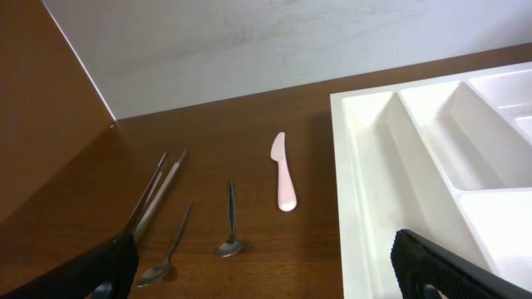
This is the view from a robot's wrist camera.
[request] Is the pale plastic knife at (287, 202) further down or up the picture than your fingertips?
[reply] up
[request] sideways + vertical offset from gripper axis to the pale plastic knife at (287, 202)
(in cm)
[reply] right by 2.4 centimetres, down by 12.2 centimetres
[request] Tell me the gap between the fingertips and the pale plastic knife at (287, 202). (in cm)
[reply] 22.4 centimetres
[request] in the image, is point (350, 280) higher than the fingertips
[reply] no
